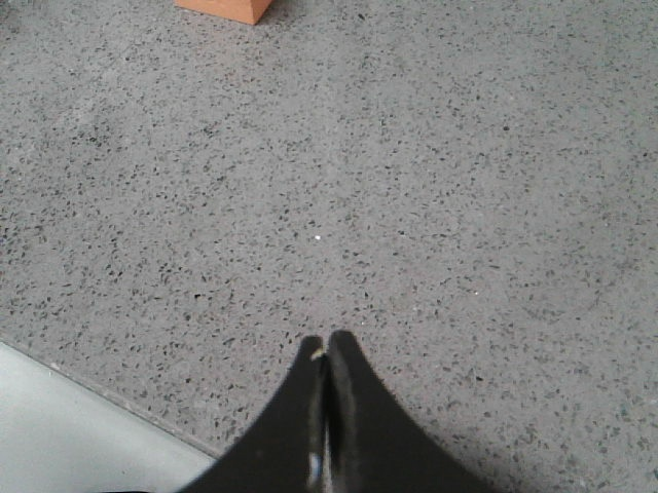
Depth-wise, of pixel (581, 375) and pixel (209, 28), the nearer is pixel (581, 375).
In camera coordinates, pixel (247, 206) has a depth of 26.4 centimetres.
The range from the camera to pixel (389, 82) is 30.9 centimetres.
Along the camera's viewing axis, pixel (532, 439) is 20.5 centimetres out.
